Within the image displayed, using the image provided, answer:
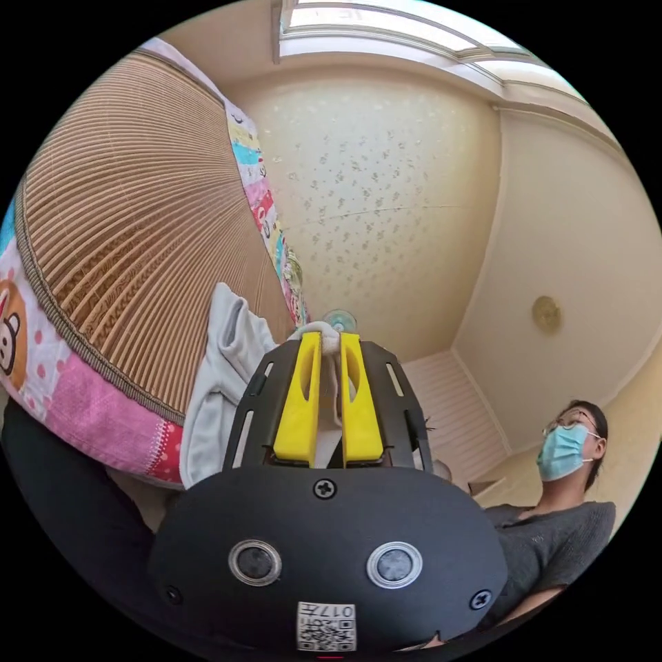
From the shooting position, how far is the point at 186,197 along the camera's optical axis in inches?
11.55

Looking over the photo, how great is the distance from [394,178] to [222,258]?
6.344 feet

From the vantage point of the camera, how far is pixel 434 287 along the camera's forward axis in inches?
103.12

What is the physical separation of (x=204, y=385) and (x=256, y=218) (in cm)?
98.4

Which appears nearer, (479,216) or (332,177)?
(332,177)

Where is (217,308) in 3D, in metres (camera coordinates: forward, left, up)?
(0.377, 0.251, 0.066)

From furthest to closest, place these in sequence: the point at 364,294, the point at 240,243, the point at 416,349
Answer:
the point at 416,349 > the point at 364,294 > the point at 240,243

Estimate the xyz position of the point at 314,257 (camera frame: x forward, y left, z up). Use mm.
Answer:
(1956, 201, 861)

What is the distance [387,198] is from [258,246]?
1.551 metres

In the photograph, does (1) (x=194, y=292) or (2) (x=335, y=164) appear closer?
(1) (x=194, y=292)

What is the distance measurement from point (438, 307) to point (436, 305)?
92 mm

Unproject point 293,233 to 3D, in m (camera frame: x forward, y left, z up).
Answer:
(1.721, 0.387, 1.029)

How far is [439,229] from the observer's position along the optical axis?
197.9cm

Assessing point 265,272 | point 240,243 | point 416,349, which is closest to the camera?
point 240,243

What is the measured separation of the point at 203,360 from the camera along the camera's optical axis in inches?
12.43

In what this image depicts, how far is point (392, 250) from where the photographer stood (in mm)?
2086

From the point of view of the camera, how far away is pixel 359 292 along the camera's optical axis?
7.917ft

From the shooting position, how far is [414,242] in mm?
2052

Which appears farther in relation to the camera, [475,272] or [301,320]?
[475,272]

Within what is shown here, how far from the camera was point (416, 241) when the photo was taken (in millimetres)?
2056

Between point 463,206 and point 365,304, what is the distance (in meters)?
1.871

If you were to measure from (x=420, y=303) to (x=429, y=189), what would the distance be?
1.627m

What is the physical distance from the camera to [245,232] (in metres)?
0.701
